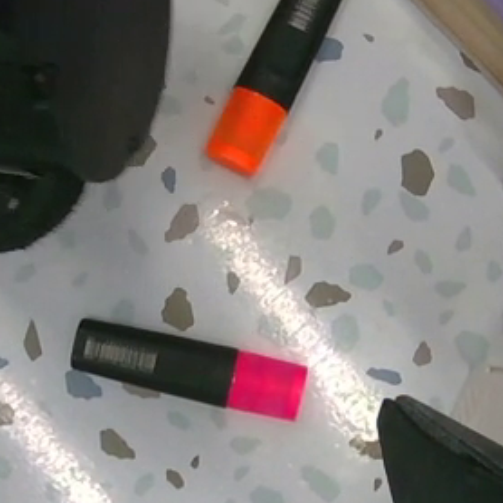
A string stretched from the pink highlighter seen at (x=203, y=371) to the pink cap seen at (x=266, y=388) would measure 0.03 m.
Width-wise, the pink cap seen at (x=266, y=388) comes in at 0.03 m.
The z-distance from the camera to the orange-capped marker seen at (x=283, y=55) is 0.32 m.
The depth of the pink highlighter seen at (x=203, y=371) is 0.32 m.
